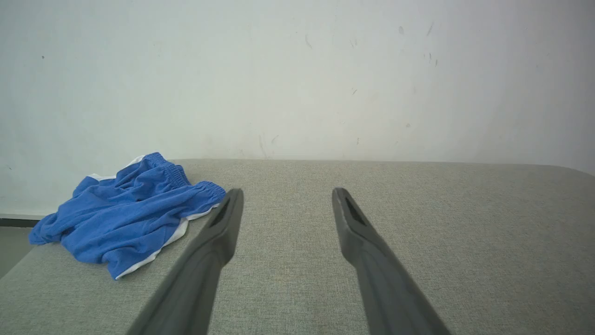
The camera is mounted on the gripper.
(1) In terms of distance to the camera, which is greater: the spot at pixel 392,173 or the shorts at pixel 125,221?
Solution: spot at pixel 392,173
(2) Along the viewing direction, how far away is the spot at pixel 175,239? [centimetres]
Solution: 28.4
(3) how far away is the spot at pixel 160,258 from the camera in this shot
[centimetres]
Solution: 26.5
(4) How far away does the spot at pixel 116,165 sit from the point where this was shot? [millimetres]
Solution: 683
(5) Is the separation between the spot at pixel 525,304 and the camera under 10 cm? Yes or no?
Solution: no
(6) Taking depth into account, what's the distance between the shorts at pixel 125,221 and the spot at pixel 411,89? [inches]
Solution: 24.0
